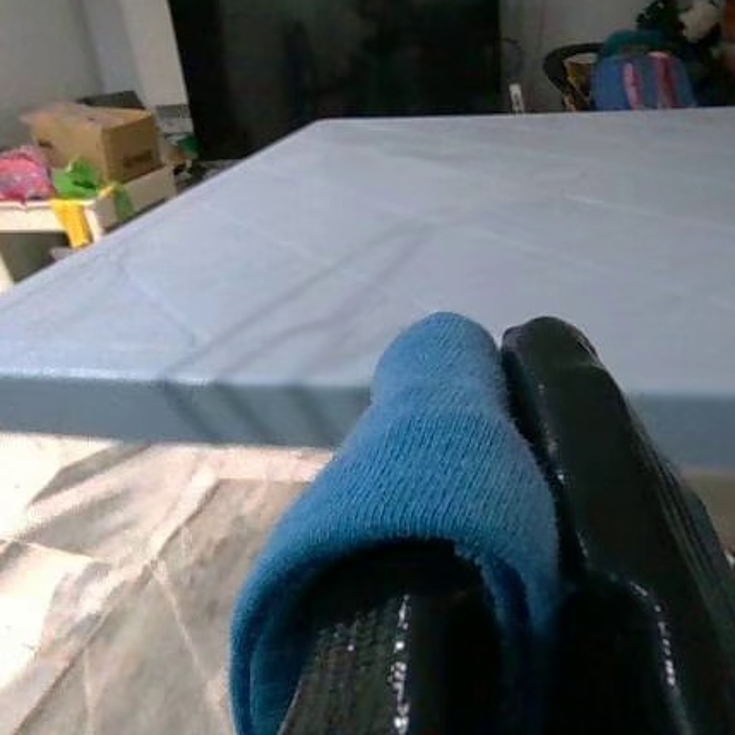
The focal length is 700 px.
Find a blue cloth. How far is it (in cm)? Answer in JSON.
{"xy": [436, 461], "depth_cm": 6.1}
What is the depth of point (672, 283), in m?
0.393
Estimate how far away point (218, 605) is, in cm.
110.7
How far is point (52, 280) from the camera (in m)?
0.486
